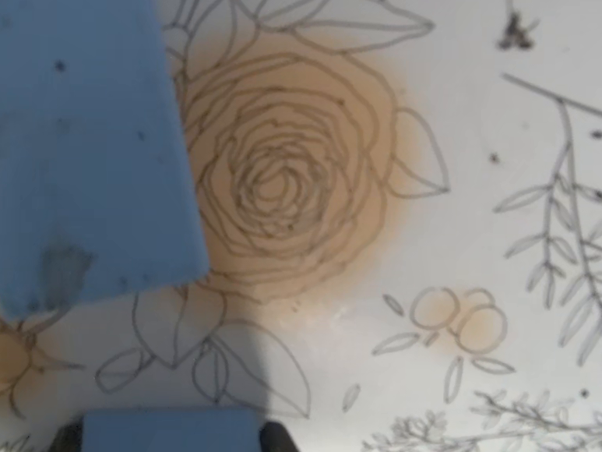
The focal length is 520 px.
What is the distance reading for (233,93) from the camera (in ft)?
0.245

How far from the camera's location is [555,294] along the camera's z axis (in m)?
0.108

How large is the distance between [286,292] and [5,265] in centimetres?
4.7

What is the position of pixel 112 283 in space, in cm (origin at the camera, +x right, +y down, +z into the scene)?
(-2.4, 0.7, 6.6)

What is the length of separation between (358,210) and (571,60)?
3.7cm

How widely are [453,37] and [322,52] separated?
1.9cm

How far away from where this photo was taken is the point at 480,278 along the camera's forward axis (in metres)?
0.102

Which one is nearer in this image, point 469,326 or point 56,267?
point 56,267

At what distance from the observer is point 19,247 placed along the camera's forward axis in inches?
2.36

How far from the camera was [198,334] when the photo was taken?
3.60 inches

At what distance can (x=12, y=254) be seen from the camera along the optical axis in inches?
2.36

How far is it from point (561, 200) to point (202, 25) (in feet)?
0.213

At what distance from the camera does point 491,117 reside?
0.089 m

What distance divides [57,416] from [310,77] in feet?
0.229

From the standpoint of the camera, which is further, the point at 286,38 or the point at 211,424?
the point at 211,424

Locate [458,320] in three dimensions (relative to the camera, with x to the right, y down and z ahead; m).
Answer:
(0.025, 0.015, 0.105)

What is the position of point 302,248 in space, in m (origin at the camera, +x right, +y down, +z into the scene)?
(-0.001, 0.003, 0.090)

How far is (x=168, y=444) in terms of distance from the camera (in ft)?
0.297

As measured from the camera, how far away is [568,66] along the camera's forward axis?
0.088 m

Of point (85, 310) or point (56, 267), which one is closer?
point (56, 267)

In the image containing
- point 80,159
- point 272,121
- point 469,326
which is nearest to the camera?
point 80,159

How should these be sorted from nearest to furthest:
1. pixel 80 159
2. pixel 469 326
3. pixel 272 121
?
pixel 80 159 → pixel 272 121 → pixel 469 326

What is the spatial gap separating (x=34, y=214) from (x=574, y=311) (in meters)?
0.095
